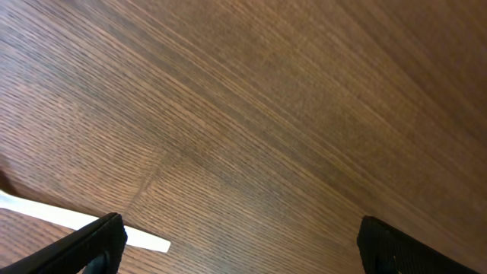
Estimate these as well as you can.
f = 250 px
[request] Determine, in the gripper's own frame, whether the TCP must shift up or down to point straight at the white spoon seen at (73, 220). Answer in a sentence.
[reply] For pointing at the white spoon seen at (73, 220), the required vertical shift in gripper coordinates is down.
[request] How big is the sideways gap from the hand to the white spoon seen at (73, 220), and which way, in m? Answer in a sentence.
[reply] Measured sideways from the fingers, the position of the white spoon seen at (73, 220) is 0.106 m to the left.
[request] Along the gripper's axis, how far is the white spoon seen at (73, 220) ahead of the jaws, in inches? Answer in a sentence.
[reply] Counting only the direction the gripper points, the white spoon seen at (73, 220) is ahead of the jaw tips by 1.8 in.
